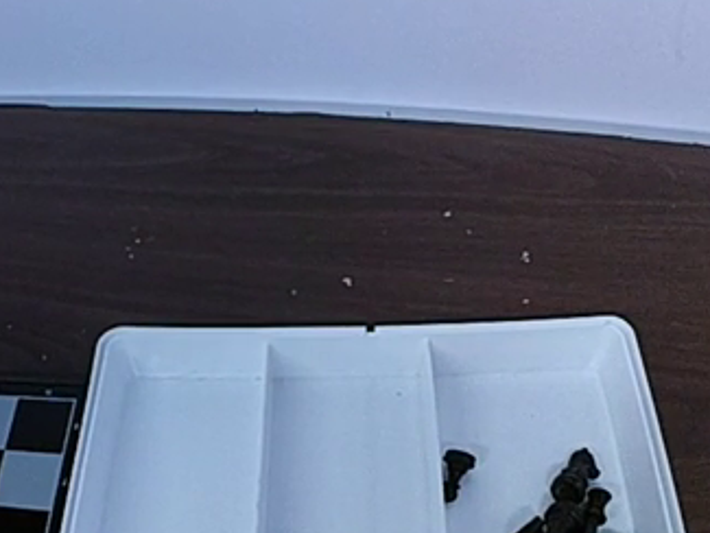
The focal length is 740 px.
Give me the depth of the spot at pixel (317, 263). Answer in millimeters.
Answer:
450
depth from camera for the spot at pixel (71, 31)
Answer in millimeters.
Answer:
541
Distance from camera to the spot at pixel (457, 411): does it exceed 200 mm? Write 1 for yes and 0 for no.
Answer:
1
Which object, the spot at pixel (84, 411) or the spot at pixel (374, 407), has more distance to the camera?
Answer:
spot at pixel (374, 407)
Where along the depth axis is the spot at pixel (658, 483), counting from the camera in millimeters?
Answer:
311
